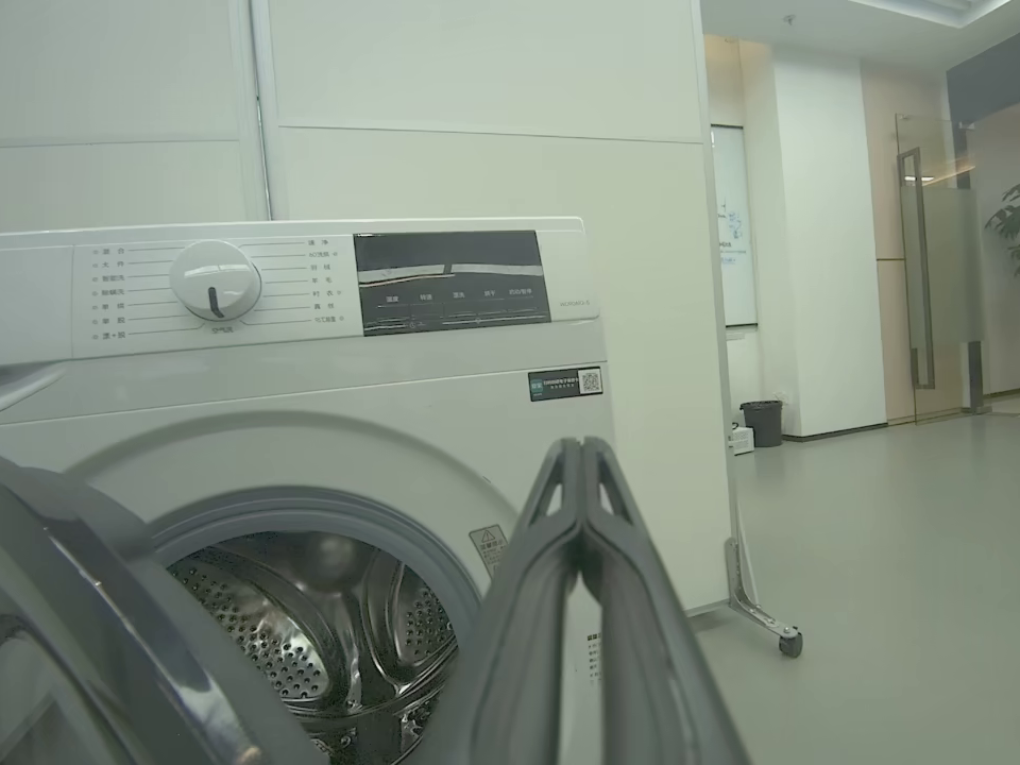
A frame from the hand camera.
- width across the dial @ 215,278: 5.1 centimetres
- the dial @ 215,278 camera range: 31.6 centimetres
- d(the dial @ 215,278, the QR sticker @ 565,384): 24.0 centimetres
